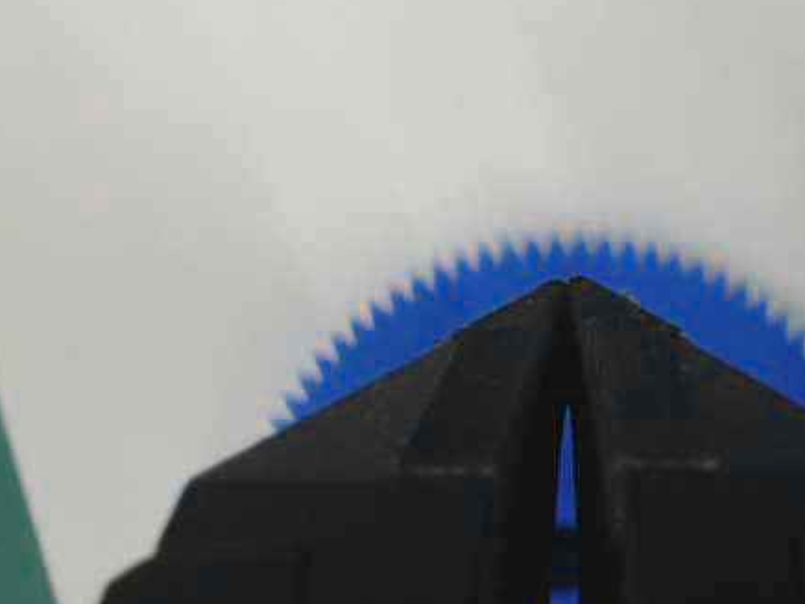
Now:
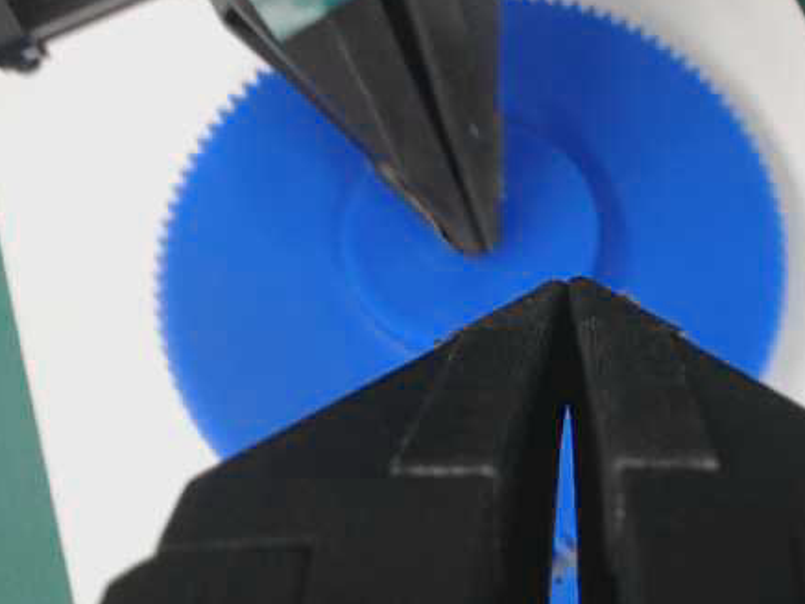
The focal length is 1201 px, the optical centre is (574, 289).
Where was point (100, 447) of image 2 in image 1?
[34, 352]
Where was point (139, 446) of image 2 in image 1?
[75, 346]
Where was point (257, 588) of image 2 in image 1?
on the gripper
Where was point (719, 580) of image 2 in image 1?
on the gripper
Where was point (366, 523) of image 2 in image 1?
on the gripper
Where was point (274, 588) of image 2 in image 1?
on the gripper
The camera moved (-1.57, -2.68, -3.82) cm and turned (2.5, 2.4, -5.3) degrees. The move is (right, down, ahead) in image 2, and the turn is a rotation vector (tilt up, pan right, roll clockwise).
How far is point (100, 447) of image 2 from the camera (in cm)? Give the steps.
Match in image 1: (34, 352)
Lens distortion: small
Corrected for the turn = (34, 352) rotated by (-2.5, -2.4, 5.3) degrees = (-35, 353)
Parallax in x = -35 − 100 = -135 px
Pixels from centre = -35 − 574 = -609 px
Depth = (focal length × move right − pixels from centre × move ahead) / parallax = (1201 × (-1.57) − (-609) × (-3.82)) / (-135) = (-1885.57 − 2326.38) / (-135) = -4211.95 / (-135) = 31.2 cm
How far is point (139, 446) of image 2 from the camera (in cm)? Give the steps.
Match in image 1: (75, 346)
Lens distortion: small
Corrected for the turn = (75, 346) rotated by (-2.5, -2.4, 5.3) degrees = (8, 350)
Parallax in x = 8 − 139 = -131 px
Pixels from centre = 8 − 574 = -566 px
Depth = (focal length × move right − pixels from centre × move ahead) / parallax = (1201 × (-1.57) − (-566) × (-3.82)) / (-131) = (-1885.57 − 2162.12) / (-131) = -4047.69 / (-131) = 30.9 cm
